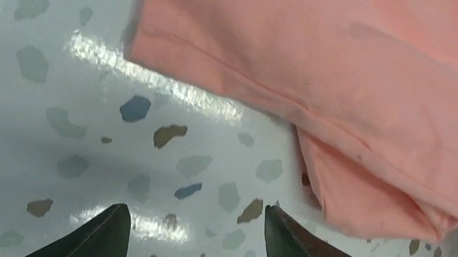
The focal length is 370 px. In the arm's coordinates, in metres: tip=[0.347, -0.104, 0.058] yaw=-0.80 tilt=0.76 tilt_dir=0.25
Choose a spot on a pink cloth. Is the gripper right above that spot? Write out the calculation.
Pink cloth: at (336, 27)
Going straight down, the gripper lands at: (157, 181)
Gap right in the picture ≈ 0.090 m
Gap up in the picture ≈ 0.080 m
Picture right, in the arm's axes = (cos(yaw), sin(yaw)) = (cos(-0.80), sin(-0.80)) = (0.697, -0.717)
Picture up, in the arm's axes = (-sin(yaw), cos(yaw)) = (0.717, 0.697)
Move = gap right * picture right + gap up * picture up = 0.090 * (0.697, -0.717) + 0.080 * (0.717, 0.697) = (0.120, -0.009) m
Goal = tip + move = (0.347, -0.104) + (0.120, -0.009) = (0.467, -0.113) m
Length of the move = sqrt(0.120^2 + (-0.009)^2) = 0.120 m
Lined up (within 0.02 m)? 0.120 >= 0.02, so no
